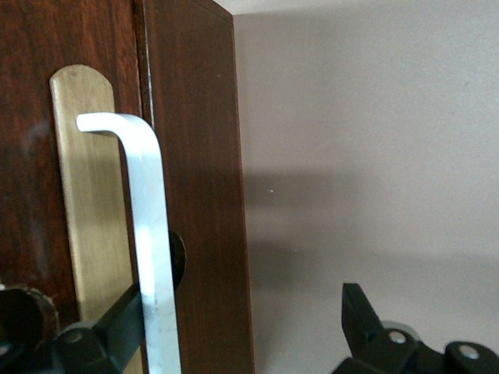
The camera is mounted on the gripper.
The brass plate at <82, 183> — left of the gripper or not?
Yes
